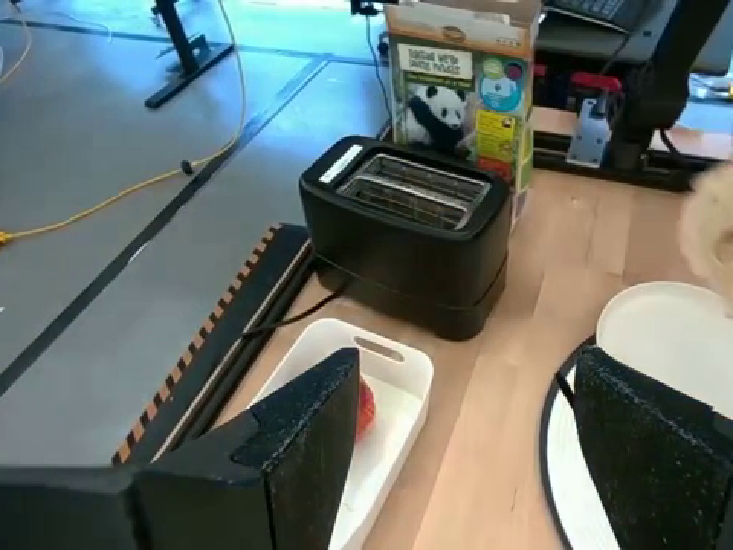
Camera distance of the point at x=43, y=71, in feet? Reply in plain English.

I'd say 10.5ft.

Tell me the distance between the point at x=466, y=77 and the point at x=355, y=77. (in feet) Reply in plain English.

roughly 8.0ft

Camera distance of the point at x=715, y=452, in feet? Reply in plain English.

Close to 0.2ft.

